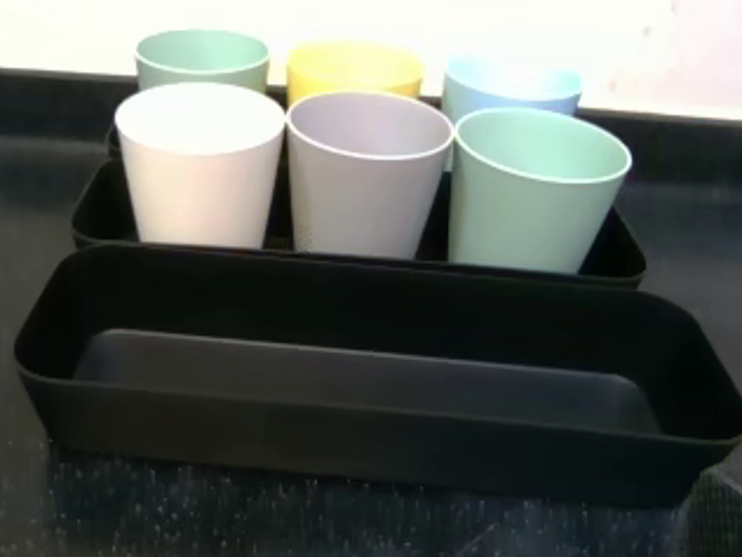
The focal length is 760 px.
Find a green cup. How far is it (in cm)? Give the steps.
Position in the image: (536, 219)
Endpoints: (453, 181), (614, 197)
Apparent size = √((614 − 453)² + (197 − 181)²) = 162 px
Actual size ≈ 6.7 cm
Depth = focal length × actual size ÷ apparent size = 760 × 6.7 ÷ 162 = 31.4 cm
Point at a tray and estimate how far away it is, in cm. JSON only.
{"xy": [247, 360], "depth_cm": 33.5}
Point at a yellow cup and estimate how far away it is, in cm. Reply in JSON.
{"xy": [332, 66], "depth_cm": 42.3}
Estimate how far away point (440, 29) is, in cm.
46.0
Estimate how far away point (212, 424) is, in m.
0.266
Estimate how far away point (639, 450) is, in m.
0.256
